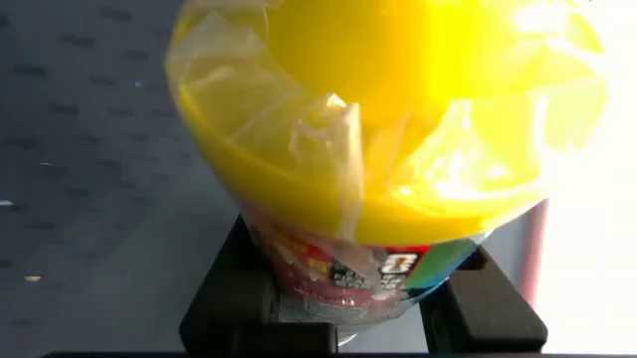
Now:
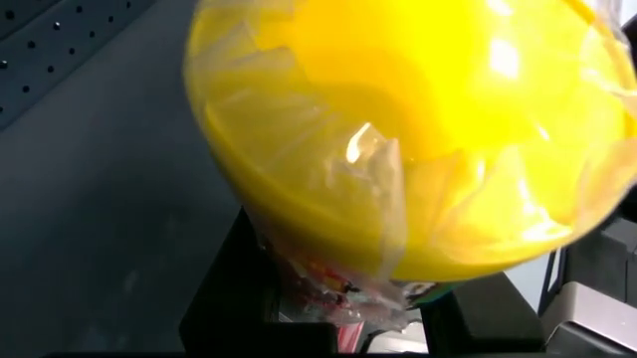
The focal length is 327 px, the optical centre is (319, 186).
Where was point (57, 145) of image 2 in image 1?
[184, 235]
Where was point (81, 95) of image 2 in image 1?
[203, 180]
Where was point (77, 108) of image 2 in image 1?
[200, 194]
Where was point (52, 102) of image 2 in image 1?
[177, 187]
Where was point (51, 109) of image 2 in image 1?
[177, 195]
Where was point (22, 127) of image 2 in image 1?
[152, 214]
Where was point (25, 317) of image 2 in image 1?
out of view
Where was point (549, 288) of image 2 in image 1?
out of view
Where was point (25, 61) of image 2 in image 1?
[163, 151]
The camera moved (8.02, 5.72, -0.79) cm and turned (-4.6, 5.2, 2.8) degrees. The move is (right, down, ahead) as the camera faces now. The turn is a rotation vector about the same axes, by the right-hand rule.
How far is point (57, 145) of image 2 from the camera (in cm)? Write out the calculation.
Match in image 1: (184, 235)
Lens distortion: small
With the camera's turn undone = (184, 235) rotated by (4.6, -5.2, -2.8) degrees = (151, 217)
Shift in x = 151 − 57 = 94 px
Pixels from centre = 151 − 319 = -168 px
Depth = (focal length × move right − pixels from centre × move ahead) / shift = (327 × 8.02 − (-168) × (-0.79)) / 94 = (2622.54 − 132.72) / 94 = 2489.82 / 94 = 26.5 cm
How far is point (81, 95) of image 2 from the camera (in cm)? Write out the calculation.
Match in image 1: (203, 180)
Lens distortion: small
With the camera's turn undone = (203, 180) rotated by (4.6, -5.2, -2.8) degrees = (167, 160)
Shift in x = 167 − 81 = 86 px
Pixels from centre = 167 − 319 = -152 px
Depth = (focal length × move right − pixels from centre × move ahead) / shift = (327 × 8.02 − (-152) × (-0.79)) / 86 = (2622.54 − 120.08) / 86 = 2502.46 / 86 = 29.1 cm
